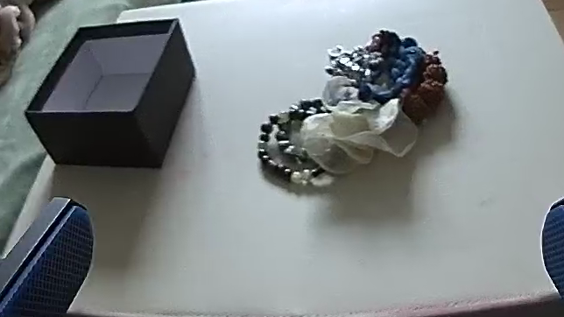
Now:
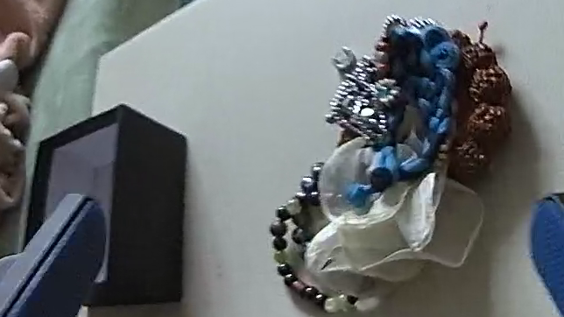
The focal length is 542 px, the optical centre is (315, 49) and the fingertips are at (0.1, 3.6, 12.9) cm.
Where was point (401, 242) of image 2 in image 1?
[367, 128]
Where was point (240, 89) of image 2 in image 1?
[249, 54]
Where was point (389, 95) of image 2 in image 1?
[375, 60]
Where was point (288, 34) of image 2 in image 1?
[291, 33]
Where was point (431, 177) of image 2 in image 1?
[394, 101]
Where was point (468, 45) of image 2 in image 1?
[426, 54]
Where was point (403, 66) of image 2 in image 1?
[387, 49]
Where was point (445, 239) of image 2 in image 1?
[393, 138]
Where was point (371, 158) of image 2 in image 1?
[354, 89]
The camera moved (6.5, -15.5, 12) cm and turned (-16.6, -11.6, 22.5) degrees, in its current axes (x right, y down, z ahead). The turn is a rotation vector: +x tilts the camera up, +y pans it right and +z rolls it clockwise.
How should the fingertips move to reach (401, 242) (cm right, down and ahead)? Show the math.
In image 1: (367, 128)
Lens distortion: noticeable, but triangulation still works here
With the camera's turn undone = (367, 128) rotated by (16.6, 11.6, -22.5) degrees = (477, -76)
Shift in y = -76 - 242 = -318 px
Pixels from centre = -76 - 49 = -125 px
Depth = (focal length * move down - pixels from centre * move ahead) / shift = (542 * (-15.5) - (-125) * 12) / (-318) = (-8401 - (-1500)) / (-318) = -6901 / (-318) = 21.7 cm
Right of the camera: about 3.7 cm
Down from the camera: about 8.2 cm
From the fingertips = (right, down, depth) - fingertips = (3.7, 8.2, 21.7) - (0.1, 3.6, 12.9) = (3.6, 4.6, 8.8) cm
Between the fingers? no
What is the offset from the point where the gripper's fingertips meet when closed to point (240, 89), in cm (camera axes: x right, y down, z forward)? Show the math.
In image 1: (249, 54)
Lens distortion: small
With the camera's turn undone = (249, 54) rotated by (16.6, 11.6, -22.5) degrees = (332, -99)
Shift in y = -99 - 89 = -188 px
Pixels from centre = -99 - 49 = -148 px
Depth = (focal length * move down - pixels from centre * move ahead) / shift = (542 * (-15.5) - (-148) * 12) / (-188) = (-8401 - (-1776)) / (-188) = -6625 / (-188) = 35.2 cm
Right of the camera = (x - centre x) * depth / focal length = (240 - 315) * 35.2 / 542 = -4.9 cm
Down from the camera = (y - centre y) * depth / focal length = (89 - 49) * 35.2 / 542 = 2.6 cm
From the fingertips = (right, down, depth) - fingertips = (-4.9, 2.6, 35.2) - (0.1, 3.6, 12.9) = (-5.0, -1.0, 22.3) cm
Between the fingers? no
